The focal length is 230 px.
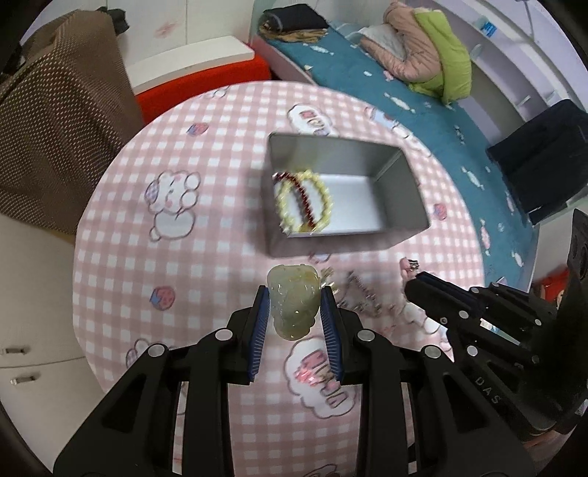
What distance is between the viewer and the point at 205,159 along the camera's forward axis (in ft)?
0.76

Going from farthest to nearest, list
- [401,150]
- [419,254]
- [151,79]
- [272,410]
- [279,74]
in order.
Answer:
1. [279,74]
2. [151,79]
3. [419,254]
4. [401,150]
5. [272,410]

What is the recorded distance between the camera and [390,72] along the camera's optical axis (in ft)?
3.10

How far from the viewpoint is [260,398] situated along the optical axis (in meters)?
0.17

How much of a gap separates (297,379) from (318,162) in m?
0.22

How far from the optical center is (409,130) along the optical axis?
2.562 ft

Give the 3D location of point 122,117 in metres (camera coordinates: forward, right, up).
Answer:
(0.477, -0.537, 0.370)

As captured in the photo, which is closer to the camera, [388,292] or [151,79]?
[388,292]

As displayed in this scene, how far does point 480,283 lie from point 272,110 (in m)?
0.41

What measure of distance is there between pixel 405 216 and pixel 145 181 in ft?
0.95

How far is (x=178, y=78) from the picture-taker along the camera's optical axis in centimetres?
71.9

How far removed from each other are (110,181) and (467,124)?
1.72m

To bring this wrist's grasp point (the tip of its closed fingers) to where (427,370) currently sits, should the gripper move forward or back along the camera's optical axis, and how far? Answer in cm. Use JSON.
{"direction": "back", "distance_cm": 7.5}

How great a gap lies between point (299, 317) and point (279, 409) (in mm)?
128

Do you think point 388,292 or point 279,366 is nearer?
point 279,366

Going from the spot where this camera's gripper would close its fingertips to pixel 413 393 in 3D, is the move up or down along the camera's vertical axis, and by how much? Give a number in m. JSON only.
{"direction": "down", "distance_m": 0.022}

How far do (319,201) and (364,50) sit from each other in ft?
4.61

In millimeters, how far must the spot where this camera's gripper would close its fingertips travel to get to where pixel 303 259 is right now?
91

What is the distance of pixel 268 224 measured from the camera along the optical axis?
19.6 cm

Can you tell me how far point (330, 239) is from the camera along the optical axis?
0.17 m

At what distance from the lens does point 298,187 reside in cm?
22.8

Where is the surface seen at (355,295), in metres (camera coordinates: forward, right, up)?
(0.219, 0.062, -0.061)

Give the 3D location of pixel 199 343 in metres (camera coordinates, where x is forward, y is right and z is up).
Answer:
(0.072, -0.035, -0.040)

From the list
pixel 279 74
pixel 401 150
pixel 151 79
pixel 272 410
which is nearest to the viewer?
pixel 272 410

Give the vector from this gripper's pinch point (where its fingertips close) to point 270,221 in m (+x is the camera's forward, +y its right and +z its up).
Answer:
(0.054, -0.019, 0.046)

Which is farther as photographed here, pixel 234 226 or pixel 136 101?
pixel 136 101

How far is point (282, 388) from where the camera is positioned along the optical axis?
0.17m
